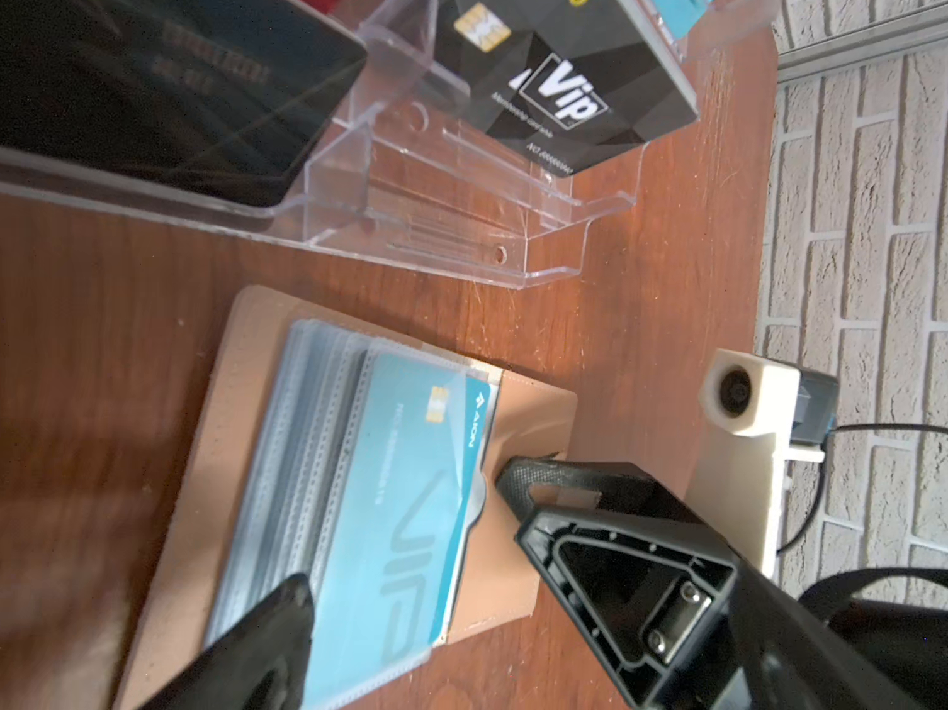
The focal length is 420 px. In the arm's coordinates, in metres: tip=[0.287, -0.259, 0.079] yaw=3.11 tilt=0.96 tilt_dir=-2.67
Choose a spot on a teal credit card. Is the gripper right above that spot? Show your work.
Teal credit card: at (419, 431)
Where the gripper would land: (378, 522)
Error right in the image ~ 0.013 m
Error up in the image ~ 0.024 m
Image right, in the arm's axes = (cos(yaw), sin(yaw)) = (cos(3.11), sin(3.11)) = (-1.000, 0.032)
Image up, in the arm's axes = (-sin(yaw), cos(yaw)) = (-0.032, -1.000)
Move = error right * image right + error up * image up = 0.013 * (-1.000, 0.032) + 0.024 * (-0.032, -1.000) = (-0.014, -0.024) m
Target = tip + move = (0.287, -0.259) + (-0.014, -0.024) = (0.273, -0.283) m
Length of the move = sqrt((-0.014)**2 + (-0.024)**2) = 0.028 m
Lined up (within 0.02 m)? 0.028 >= 0.02, so no
